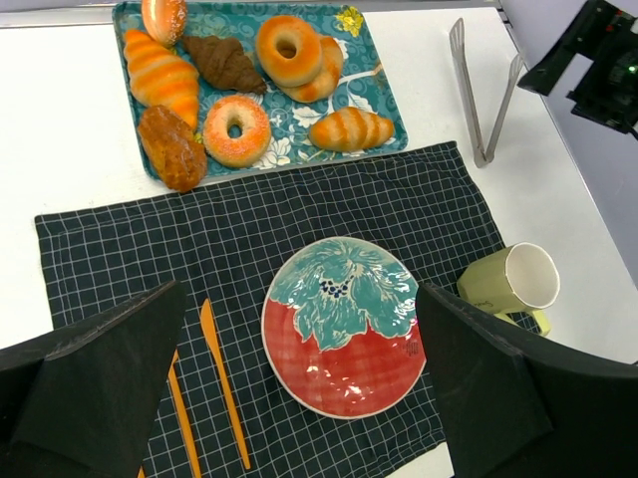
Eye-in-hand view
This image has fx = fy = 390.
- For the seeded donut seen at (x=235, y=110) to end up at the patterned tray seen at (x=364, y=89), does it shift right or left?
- Right
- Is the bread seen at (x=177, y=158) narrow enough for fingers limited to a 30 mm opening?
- No
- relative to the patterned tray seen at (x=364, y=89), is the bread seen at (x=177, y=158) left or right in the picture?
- Left
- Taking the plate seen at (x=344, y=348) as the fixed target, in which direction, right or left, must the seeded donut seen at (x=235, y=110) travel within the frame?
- Right
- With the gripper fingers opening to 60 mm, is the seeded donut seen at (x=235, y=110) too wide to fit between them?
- Yes
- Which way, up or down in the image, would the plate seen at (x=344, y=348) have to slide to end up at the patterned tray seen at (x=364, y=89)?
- Up
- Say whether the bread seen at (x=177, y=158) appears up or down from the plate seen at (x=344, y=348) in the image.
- Up
